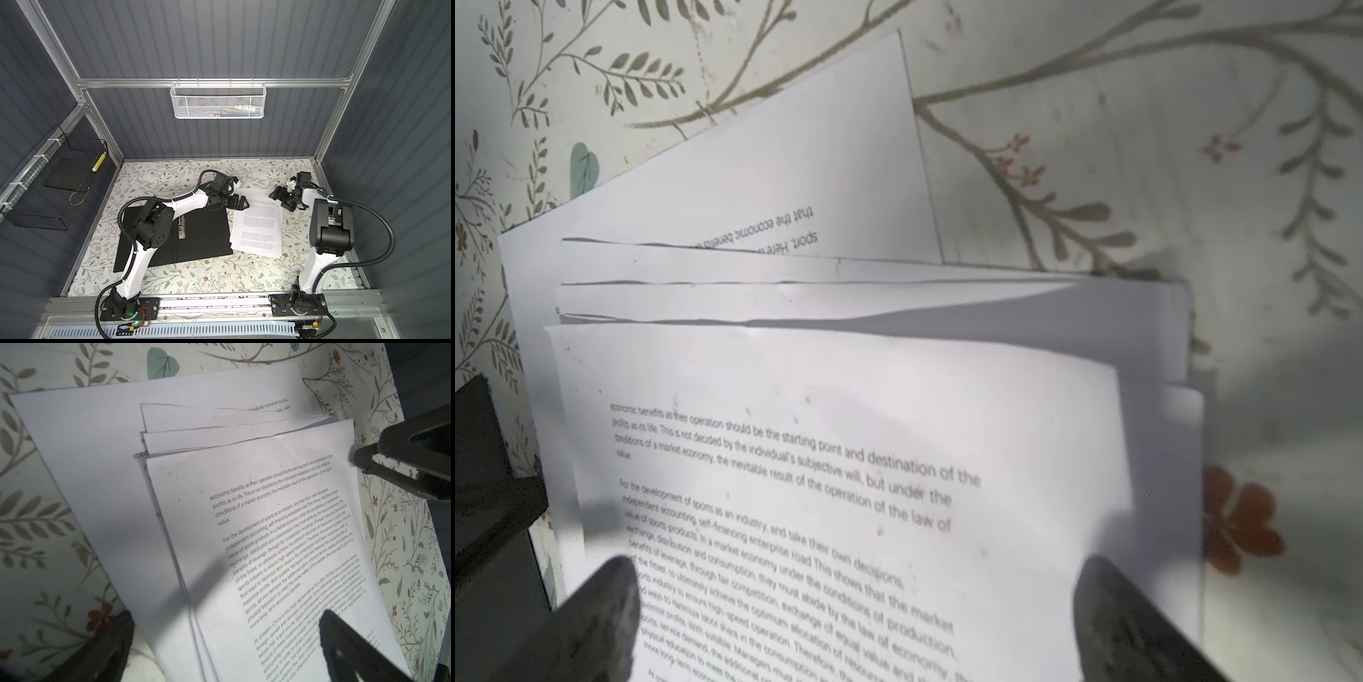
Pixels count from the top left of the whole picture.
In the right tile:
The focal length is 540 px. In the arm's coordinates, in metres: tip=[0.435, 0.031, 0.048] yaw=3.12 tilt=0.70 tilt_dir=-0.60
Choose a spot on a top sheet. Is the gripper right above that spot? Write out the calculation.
Top sheet: at (823, 410)
Going straight down, the gripper lands at: (946, 498)
Offset right in the image ≈ -0.036 m
Offset up in the image ≈ 0.013 m
Image right, in the arm's axes = (cos(yaw), sin(yaw)) = (cos(3.12), sin(3.12)) = (-1.000, 0.022)
Image up, in the arm's axes = (-sin(yaw), cos(yaw)) = (-0.022, -1.000)
Move = offset right * image right + offset up * image up = -0.036 * (-1.000, 0.022) + 0.013 * (-0.022, -1.000) = (0.036, -0.014) m
New position = tip + move = (0.435, 0.031) + (0.036, -0.014) = (0.471, 0.017) m
Length of the move = sqrt(0.036^2 + (-0.014)^2) = 0.039 m
Lined up (within 0.02 m)? 0.039 >= 0.02, so no
